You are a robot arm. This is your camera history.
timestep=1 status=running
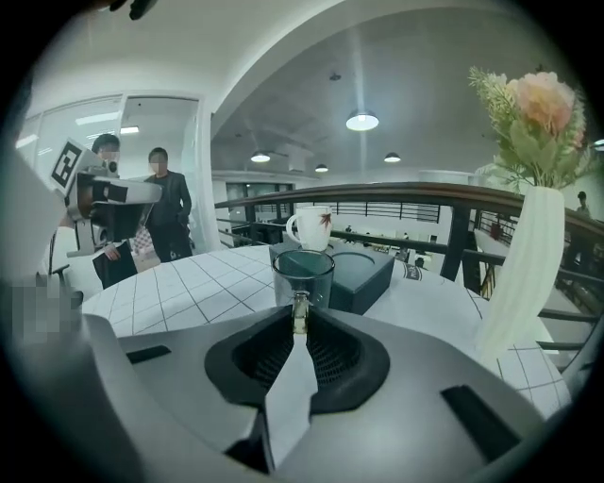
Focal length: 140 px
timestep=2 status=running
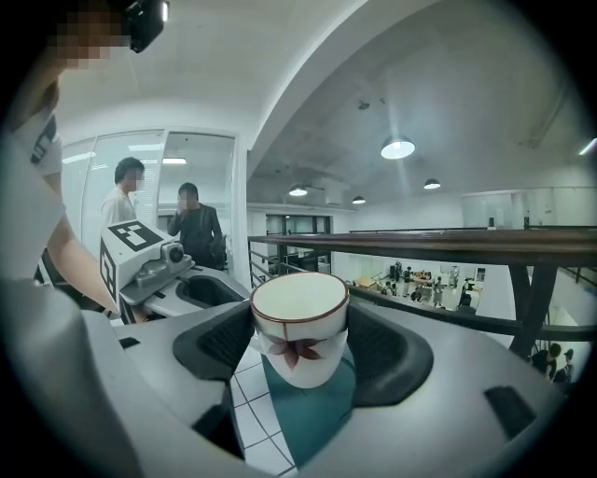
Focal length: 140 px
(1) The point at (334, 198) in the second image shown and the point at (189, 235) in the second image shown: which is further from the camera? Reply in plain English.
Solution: The point at (334, 198) in the second image shown is the farther one.
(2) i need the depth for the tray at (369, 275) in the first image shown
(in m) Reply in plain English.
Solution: The tray at (369, 275) in the first image shown sits about 0.192 m away.
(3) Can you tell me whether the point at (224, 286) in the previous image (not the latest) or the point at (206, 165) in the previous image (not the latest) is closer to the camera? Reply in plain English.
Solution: The point at (224, 286) in the previous image (not the latest) is closer to the camera.
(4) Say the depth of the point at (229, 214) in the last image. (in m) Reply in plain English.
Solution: It's 1.594 m away.
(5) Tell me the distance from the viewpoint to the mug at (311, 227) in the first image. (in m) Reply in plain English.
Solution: Roughly 0.280 m from the viewpoint.
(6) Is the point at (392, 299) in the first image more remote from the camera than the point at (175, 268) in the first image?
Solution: no
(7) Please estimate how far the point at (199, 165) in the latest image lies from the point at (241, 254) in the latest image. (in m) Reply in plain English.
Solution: Around 1.218 m, point to point.
